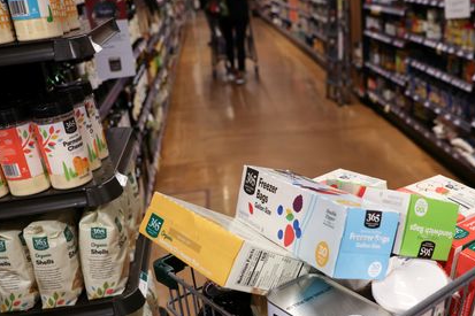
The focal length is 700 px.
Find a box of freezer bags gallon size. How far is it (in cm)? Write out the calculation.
Position in the image: (318, 223)
Edge pixels: (240, 187), (390, 255)
Span in the image = sqrt((390 - 240)^2 + (255 - 187)^2) = 165 px
Actual span ≈ 19.6 cm
Distance = focal length * actual span / span in the image = 700 * 19.6 / 165 = 83.2 cm
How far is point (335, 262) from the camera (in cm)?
81.2
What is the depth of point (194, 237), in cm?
86.5
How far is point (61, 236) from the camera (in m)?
1.13
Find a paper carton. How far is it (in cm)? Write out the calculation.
Position in the image: (219, 246)
Edge pixels: (145, 213), (292, 278)
Span in the image = sqrt((292 - 145)^2 + (278 - 213)^2) = 161 px
Actual span ≈ 19.6 cm
Distance = focal length * actual span / span in the image = 700 * 19.6 / 161 = 85.2 cm
